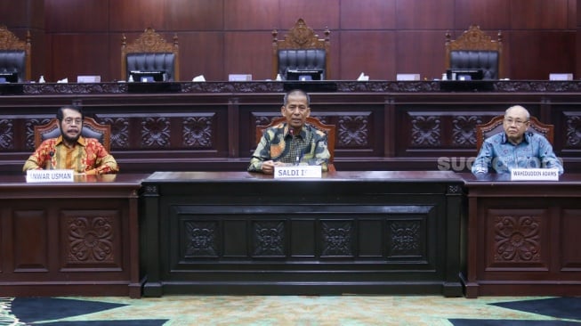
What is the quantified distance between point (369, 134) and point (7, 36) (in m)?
4.41

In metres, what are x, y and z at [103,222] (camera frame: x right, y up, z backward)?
(-1.00, -0.32, -3.94)

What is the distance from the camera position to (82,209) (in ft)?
12.9

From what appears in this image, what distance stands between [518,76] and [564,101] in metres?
3.83

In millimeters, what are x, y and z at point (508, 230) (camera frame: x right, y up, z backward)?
(1160, -357, -3924)

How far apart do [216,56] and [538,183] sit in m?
7.43

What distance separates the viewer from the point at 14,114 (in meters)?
7.10

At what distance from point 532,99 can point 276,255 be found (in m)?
3.93

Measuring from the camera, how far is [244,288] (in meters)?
3.97

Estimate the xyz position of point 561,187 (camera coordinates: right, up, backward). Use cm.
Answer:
(144, -13, -391)

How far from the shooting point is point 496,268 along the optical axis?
3.93 m

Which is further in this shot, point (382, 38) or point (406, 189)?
point (382, 38)

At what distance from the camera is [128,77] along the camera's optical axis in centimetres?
823

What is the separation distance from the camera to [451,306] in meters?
3.73

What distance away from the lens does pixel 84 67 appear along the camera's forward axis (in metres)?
10.8

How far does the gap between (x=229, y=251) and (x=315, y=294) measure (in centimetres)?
52

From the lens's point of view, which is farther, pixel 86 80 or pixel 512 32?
pixel 512 32

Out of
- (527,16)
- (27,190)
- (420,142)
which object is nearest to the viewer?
(27,190)

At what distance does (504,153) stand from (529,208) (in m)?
0.80

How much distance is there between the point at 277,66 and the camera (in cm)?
816

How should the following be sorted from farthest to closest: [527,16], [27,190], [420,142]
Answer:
[527,16] → [420,142] → [27,190]

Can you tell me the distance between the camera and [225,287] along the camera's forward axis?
3.97 metres

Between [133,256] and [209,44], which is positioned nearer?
[133,256]
